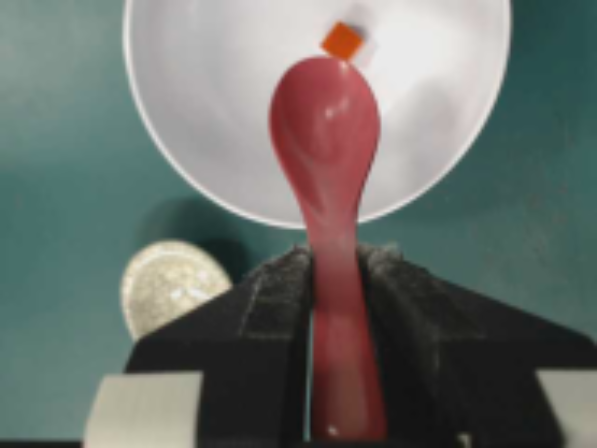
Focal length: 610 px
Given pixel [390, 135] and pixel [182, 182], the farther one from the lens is pixel [182, 182].
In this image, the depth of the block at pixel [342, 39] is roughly 28.2 cm.
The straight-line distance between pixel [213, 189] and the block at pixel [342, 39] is 9.4 cm.
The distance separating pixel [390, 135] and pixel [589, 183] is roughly 10.4 cm.
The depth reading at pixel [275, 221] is 25.8 cm.
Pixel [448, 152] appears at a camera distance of 24.9 cm.
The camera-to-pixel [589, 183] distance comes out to 30.0 cm.
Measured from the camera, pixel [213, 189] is 26.2 cm away.
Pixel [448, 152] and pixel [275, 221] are 7.7 cm apart.
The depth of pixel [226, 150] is 28.0 cm.
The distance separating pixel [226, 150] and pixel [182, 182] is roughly 6.5 cm.
